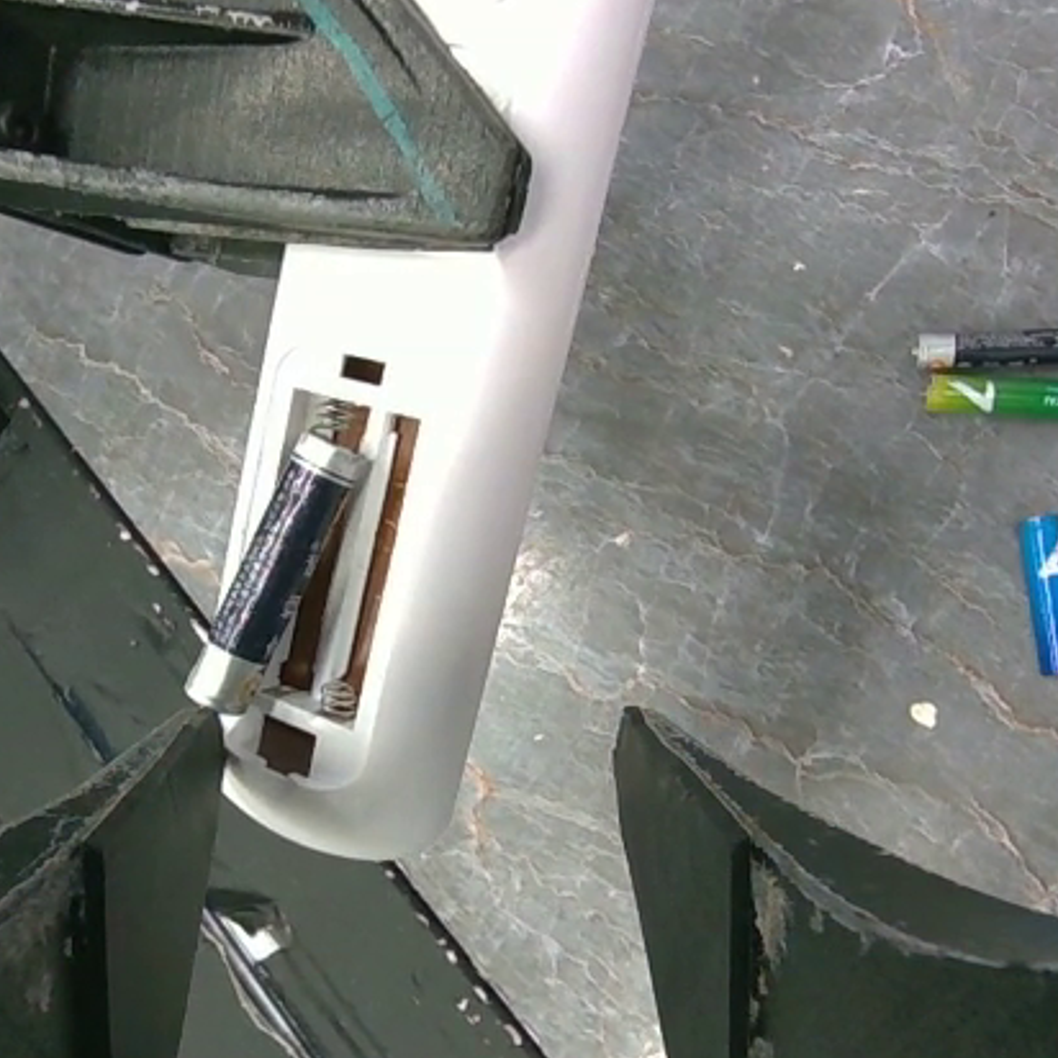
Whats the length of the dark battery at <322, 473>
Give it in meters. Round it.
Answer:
0.04 meters
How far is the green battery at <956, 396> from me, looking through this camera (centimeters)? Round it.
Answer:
27 centimeters
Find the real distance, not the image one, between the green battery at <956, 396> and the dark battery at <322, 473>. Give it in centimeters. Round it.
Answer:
21 centimeters
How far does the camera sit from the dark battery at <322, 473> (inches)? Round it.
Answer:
6 inches
